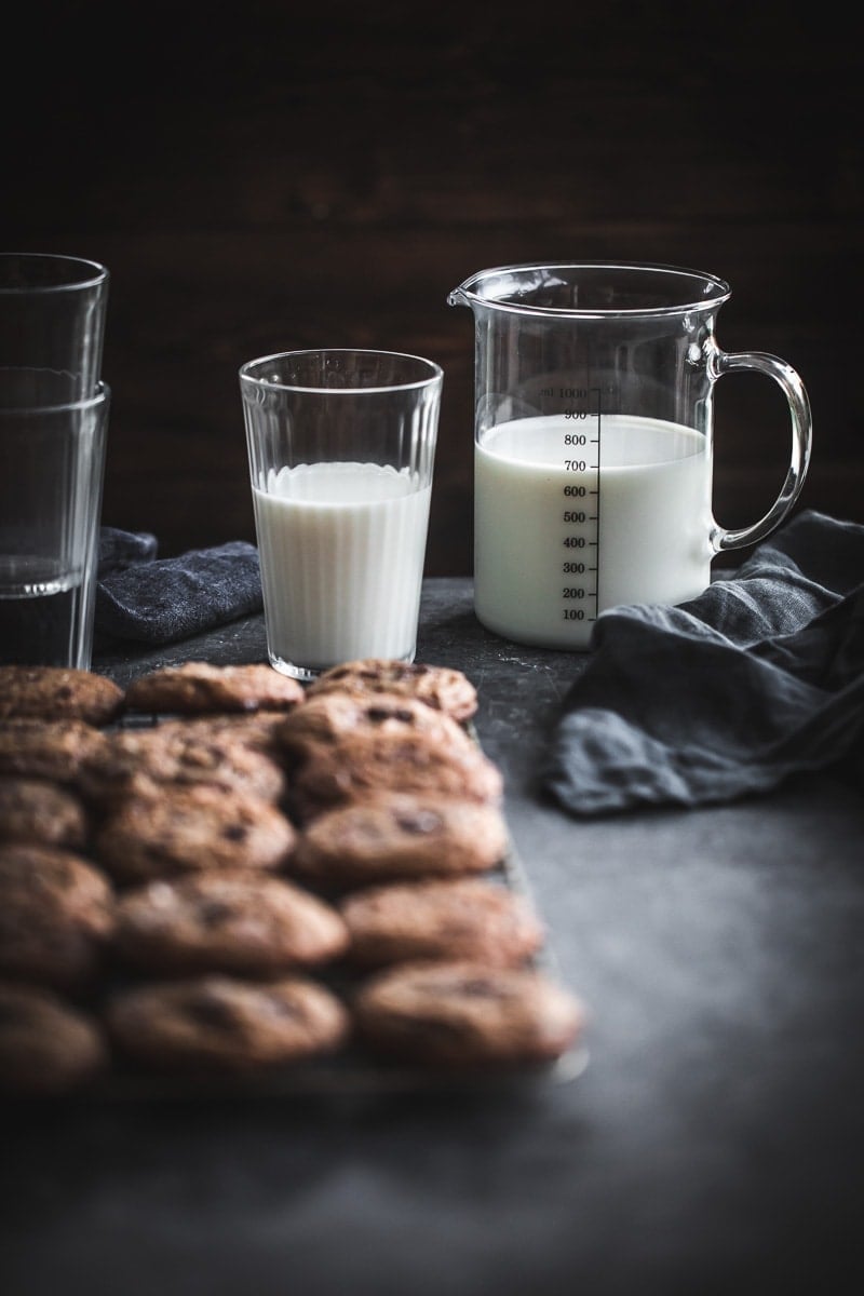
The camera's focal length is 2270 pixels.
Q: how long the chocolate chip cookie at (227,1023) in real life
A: 6.8 cm
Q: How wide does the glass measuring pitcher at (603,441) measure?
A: 13.5 cm
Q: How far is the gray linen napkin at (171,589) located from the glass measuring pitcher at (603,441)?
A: 19.7 cm
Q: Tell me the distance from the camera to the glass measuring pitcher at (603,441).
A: 91.7 cm
